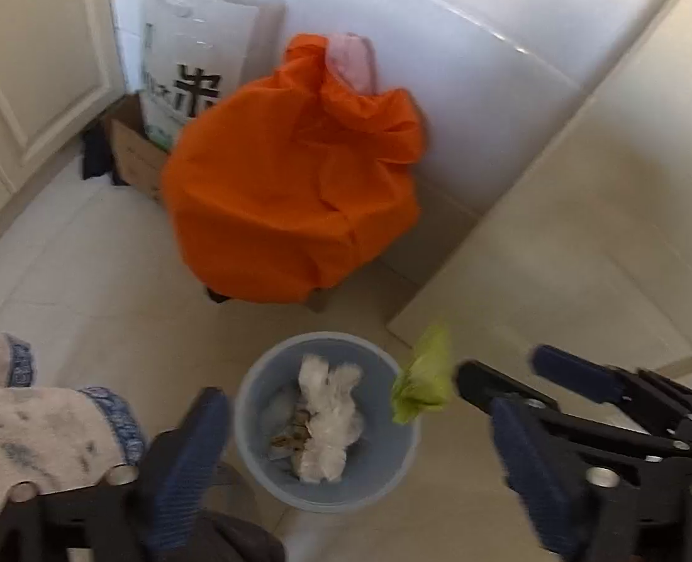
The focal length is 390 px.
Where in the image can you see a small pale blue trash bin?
(258,455)

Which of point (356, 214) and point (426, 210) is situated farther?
point (426, 210)

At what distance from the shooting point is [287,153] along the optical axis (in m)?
0.494

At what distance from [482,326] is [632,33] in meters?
0.482

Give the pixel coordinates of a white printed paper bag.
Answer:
(194, 60)

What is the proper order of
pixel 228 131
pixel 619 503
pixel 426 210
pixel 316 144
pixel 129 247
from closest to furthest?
1. pixel 619 503
2. pixel 228 131
3. pixel 316 144
4. pixel 426 210
5. pixel 129 247

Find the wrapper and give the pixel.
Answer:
[424, 381]

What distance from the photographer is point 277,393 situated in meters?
0.677

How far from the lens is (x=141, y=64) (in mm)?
541

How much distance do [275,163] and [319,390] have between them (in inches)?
14.44

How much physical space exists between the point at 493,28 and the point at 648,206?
0.840 ft

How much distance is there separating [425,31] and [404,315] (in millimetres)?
489

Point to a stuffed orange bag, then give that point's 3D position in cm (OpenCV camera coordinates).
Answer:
(289, 205), at (-7.2, -9.7, 50.0)

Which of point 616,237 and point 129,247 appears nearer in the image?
point 616,237

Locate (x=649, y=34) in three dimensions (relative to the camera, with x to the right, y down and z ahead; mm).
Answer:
(224, -189, 187)

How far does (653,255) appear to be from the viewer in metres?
0.321

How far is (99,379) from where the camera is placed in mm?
661

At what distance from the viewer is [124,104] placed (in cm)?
66.3

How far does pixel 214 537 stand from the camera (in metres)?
0.223

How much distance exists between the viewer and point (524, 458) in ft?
0.307

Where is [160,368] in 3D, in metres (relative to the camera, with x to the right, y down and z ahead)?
(-0.363, 0.167, 0.701)
